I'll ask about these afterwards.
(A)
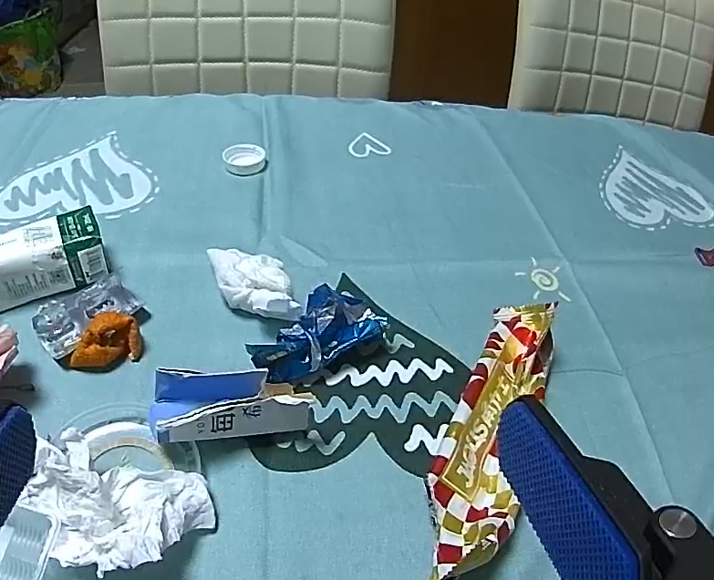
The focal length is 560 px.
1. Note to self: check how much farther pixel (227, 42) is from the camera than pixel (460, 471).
Looks like 39.0 centimeters.
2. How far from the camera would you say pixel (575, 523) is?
It's about 8.5 centimeters away.
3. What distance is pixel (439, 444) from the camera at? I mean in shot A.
Maybe 32.0 centimeters.
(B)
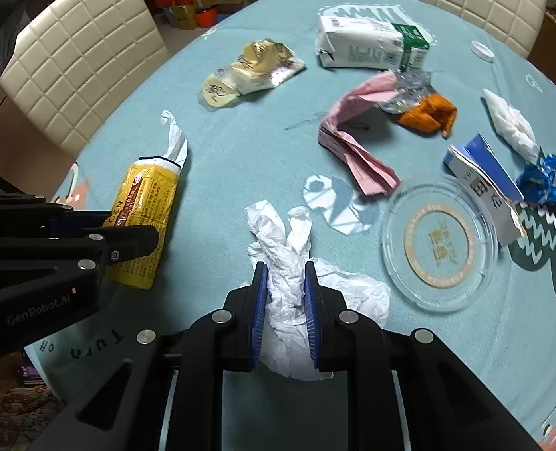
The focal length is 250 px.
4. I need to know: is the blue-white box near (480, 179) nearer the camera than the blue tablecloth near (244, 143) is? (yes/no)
Yes
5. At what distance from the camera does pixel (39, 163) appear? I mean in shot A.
Somewhere near 49.7 centimeters.
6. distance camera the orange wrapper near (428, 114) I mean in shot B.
Depth: 15.0 centimeters.
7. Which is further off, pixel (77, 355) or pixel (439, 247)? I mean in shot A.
I'd go with pixel (439, 247).
